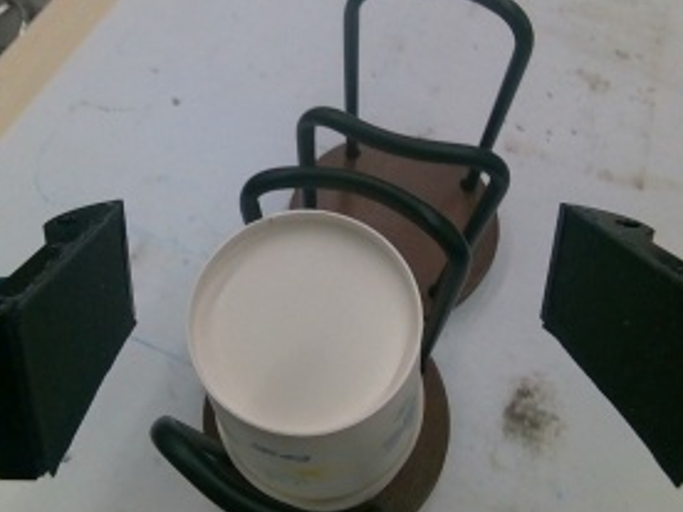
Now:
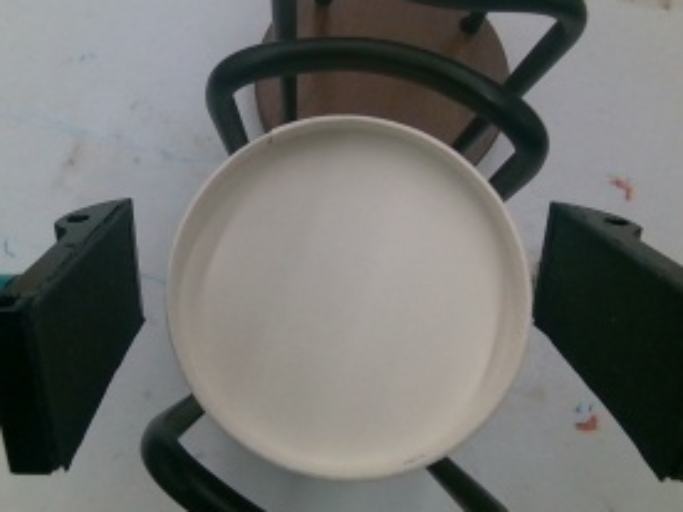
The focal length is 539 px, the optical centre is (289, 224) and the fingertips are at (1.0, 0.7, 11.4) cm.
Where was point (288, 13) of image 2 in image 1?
[308, 155]
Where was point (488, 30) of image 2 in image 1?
[484, 191]
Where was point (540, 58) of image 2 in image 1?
[484, 204]
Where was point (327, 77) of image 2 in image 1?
[350, 204]
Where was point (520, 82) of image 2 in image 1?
[477, 223]
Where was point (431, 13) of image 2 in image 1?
[436, 173]
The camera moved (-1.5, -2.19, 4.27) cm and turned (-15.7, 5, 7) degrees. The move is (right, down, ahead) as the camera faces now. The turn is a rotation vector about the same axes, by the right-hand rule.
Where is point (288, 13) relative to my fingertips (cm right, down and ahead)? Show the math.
In image 1: (308, 155)
Lens distortion: small
With the camera's turn undone = (308, 155) rotated by (15.7, -5, -7) degrees = (242, -4)
Shift in x = 242 - 288 = -46 px
Pixels from centre = 242 - 289 = -47 px
Depth = (focal length · move right - pixels from centre · move ahead) / shift = (539 · (-1.5) - (-47) · 4.27) / (-46) = (-808.5 - (-200.69)) / (-46) = -607.81 / (-46) = 13.2 cm
Right of the camera = (x - centre x) · depth / focal length = (288 - 289) · 13.2 / 539 = 0.0 cm
Down from the camera = (y - centre y) · depth / focal length = (13 - 224) · 13.2 / 539 = -5.2 cm
Offset = (right, down, depth) - fingertips = (0.0, -5.2, 13.2) - (1.0, 0.7, 11.4) = (-1.0, -5.9, 1.8) cm
Between the fingers? no
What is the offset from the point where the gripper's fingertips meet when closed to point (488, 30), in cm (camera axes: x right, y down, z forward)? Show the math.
In image 1: (484, 191)
Lens distortion: small
With the camera's turn undone = (484, 191) rotated by (15.7, -5, -7) degrees = (428, 17)
Shift in x = 428 - 488 = -60 px
Pixels from centre = 428 - 289 = 139 px
Depth = (focal length · move right - pixels from centre · move ahead) / shift = (539 · (-1.5) - 139 · 4.27) / (-60) = (-808.5 - 593.53) / (-60) = -1402.03 / (-60) = 23.4 cm
Right of the camera ≈ 8.7 cm
Down from the camera ≈ -8.5 cm
Offset = (right, down, depth) - fingertips = (8.7, -8.5, 23.4) - (1.0, 0.7, 11.4) = (7.7, -9.2, 12.0) cm
Between the fingers? no
